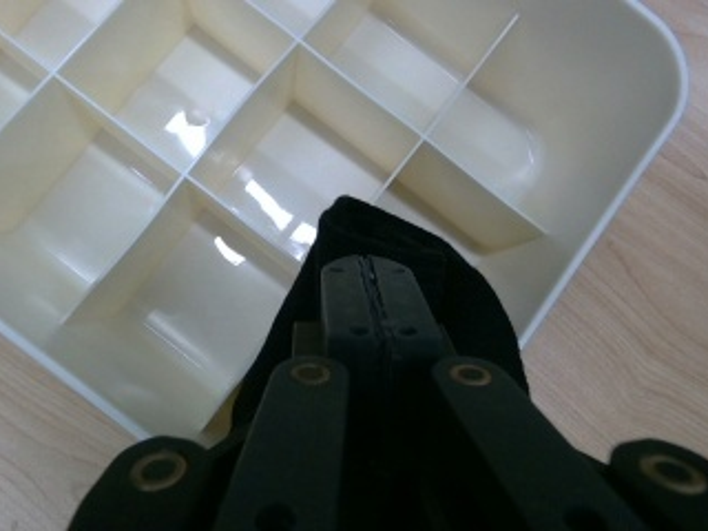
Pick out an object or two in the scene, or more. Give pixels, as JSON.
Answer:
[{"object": "fabric", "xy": [456, 275]}]

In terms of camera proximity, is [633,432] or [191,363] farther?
[633,432]

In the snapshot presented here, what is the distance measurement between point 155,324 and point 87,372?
6.8 centimetres

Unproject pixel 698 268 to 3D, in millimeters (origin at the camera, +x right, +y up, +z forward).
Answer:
(164, -2, 240)

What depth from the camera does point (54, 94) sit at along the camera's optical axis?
164 mm

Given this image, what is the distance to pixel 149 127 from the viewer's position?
0.682 ft

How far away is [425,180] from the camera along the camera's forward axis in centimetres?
20.2

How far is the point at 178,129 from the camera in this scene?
20.9 cm

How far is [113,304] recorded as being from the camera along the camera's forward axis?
0.185m

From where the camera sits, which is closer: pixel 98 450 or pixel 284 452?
pixel 284 452

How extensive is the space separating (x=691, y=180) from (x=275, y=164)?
7.94 inches

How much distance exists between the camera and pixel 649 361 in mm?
232

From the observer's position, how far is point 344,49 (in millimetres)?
223

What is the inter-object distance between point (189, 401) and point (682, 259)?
0.237 meters

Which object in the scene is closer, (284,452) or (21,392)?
(284,452)

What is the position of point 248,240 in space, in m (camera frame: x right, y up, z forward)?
(-0.046, 0.011, 0.206)

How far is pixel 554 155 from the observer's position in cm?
22.4
